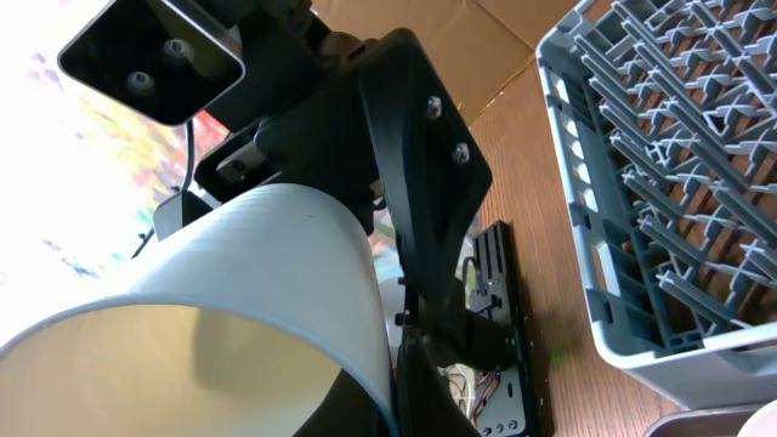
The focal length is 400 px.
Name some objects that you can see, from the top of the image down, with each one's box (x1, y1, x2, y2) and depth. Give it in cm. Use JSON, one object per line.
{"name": "gray plastic dish rack", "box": [538, 0, 777, 409], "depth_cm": 44.2}
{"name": "cardboard box", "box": [313, 0, 577, 124], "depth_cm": 75.6}
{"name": "white round object", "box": [0, 185, 396, 437], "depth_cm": 8.5}

